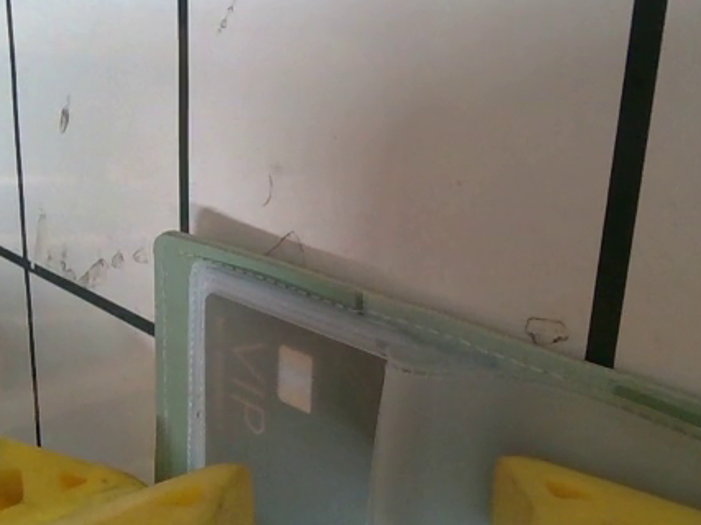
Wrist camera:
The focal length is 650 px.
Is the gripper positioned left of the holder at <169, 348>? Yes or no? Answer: no
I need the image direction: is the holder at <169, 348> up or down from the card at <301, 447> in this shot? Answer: up
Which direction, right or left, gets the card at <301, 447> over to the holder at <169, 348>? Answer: left
